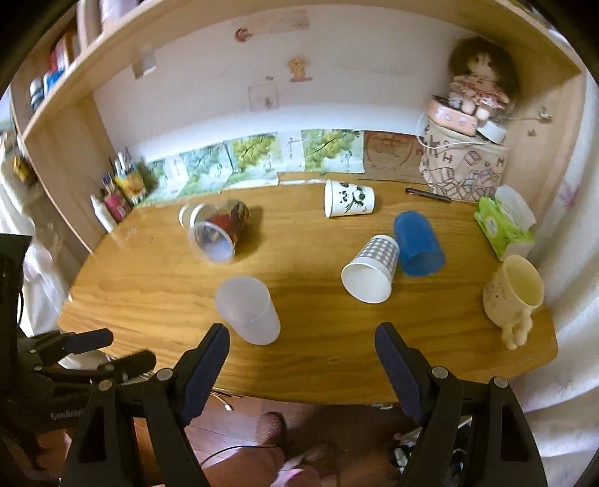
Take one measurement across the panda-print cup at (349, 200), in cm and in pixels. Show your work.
Physical span ≈ 5.9 cm
Edge pixels: (349, 183), (349, 215)
Span in pixels = 215 − 183 = 32 px
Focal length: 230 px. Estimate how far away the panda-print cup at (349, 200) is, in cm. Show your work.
Distance from the camera = focal length × physical span / span in pixels = 230 × 5.9 / 32 = 42.4 cm
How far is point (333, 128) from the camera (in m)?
0.495
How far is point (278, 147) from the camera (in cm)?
54.7
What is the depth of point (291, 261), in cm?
38.5
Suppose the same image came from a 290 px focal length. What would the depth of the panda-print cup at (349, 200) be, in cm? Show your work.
Distance from the camera = focal length × physical span / span in pixels = 290 × 5.9 / 32 = 53.5 cm
